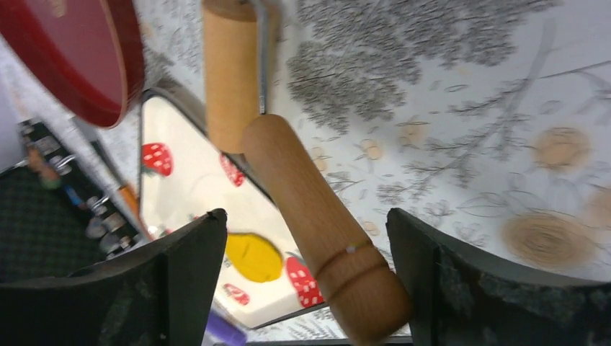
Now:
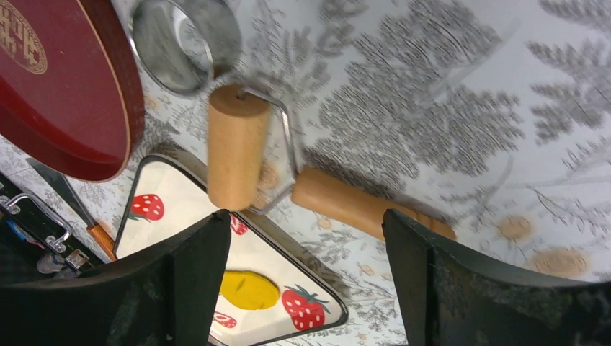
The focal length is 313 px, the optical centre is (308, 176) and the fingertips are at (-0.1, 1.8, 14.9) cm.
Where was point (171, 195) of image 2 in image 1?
[176, 143]
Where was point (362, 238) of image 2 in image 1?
[360, 181]
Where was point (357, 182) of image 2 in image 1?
[347, 99]
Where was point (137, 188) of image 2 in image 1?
[144, 134]
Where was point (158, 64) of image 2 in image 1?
out of view
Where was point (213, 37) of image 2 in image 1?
out of view
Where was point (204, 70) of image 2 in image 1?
out of view
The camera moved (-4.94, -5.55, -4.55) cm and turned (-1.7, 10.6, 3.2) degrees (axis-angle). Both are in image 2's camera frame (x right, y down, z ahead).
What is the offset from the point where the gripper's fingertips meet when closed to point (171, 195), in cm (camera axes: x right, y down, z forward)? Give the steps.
Same point in image 1: (176, 143)
Lens distortion: small
Without the rotation = (176, 143) rotated by (1.7, -10.6, -3.2) degrees = (98, 140)
Shift in x = 98 − 171 = -73 px
Pixels from centre = 98 − 308 = -210 px
Depth = (focal length × move right − pixels from centre × move ahead) / shift = (313 × (-4.94) − (-210) × (-4.55)) / (-73) = (-1546.22 − 955.5) / (-73) = -2501.72 / (-73) = 34.3 cm
Right of the camera = (x − centre x) × depth / focal length = (171 − 308) × 34.3 / 313 = -15.0 cm
Down from the camera = (y − centre y) × depth / focal length = (195 − 176) × 34.3 / 313 = 2.1 cm
Offset = (right, down, depth) − fingertips = (-15.0, 2.1, 34.3) − (-0.1, 1.8, 14.9) = (-14.9, 0.3, 19.4) cm
Between the fingers? no
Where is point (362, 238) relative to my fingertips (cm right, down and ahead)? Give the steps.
Same point in image 1: (360, 181)
Lens distortion: small
Without the rotation = (360, 181) rotated by (1.7, -10.6, -3.2) degrees = (302, 170)
Shift in y = 170 − 238 = -68 px
Pixels from centre = 170 − 176 = -6 px
Depth = (focal length × move down − pixels from centre × move ahead) / shift = (313 × (-5.55) − (-6) × (-4.55)) / (-68) = (-1737.15 − 27.3) / (-68) = -1764.45 / (-68) = 25.9 cm
Right of the camera = (x − centre x) × depth / focal length = (362 − 308) × 25.9 / 313 = 4.5 cm
Down from the camera = (y − centre y) × depth / focal length = (238 − 176) × 25.9 / 313 = 5.1 cm
Offset = (right, down, depth) − fingertips = (4.5, 5.1, 25.9) − (-0.1, 1.8, 14.9) = (4.6, 3.3, 11.0) cm
Between the fingers? no
